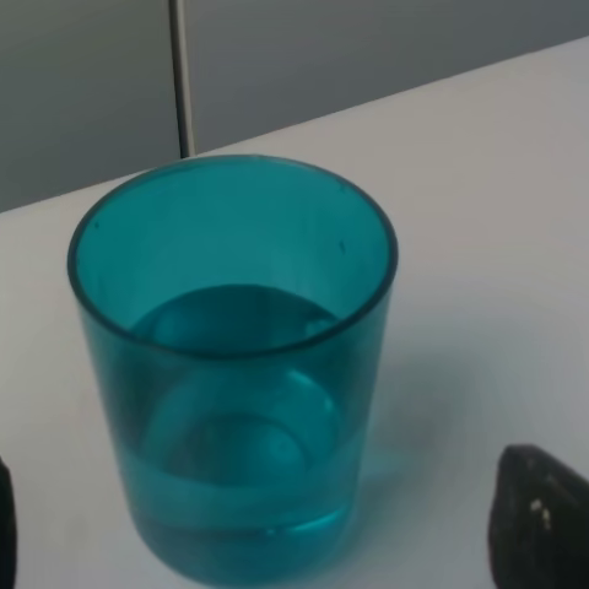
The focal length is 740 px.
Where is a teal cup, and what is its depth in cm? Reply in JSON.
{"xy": [236, 369], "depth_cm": 14.4}
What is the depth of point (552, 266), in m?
0.29
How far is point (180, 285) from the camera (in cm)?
21.1
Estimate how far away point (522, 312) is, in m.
0.28
